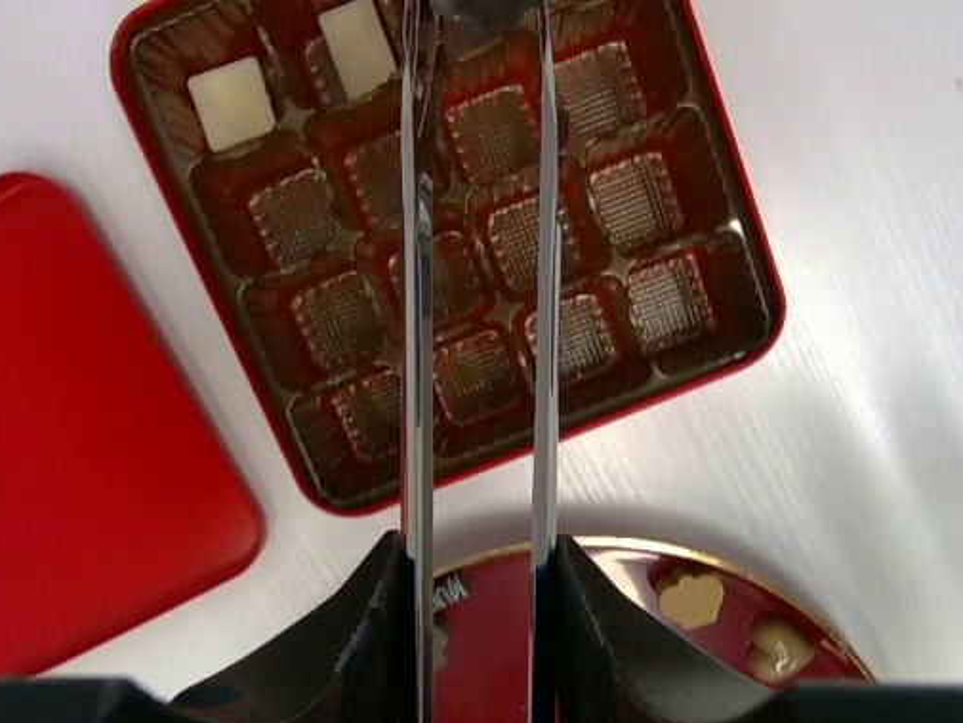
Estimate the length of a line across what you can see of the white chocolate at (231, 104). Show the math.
Actual span ≈ 2.7 cm
Edge pixels: (199, 116), (267, 92)
Apparent span = √((267 - 199)² + (116 - 92)²) = 72 px
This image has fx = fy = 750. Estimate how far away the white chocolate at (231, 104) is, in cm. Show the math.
Depth = focal length · actual span / apparent span = 750 · 2.7 / 72 = 28.1 cm
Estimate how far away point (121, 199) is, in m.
0.304
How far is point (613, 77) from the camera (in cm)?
28.6
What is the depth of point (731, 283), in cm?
27.8
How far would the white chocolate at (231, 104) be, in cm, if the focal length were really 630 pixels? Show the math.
Depth = focal length · actual span / apparent span = 630 · 2.7 / 72 = 23.6 cm
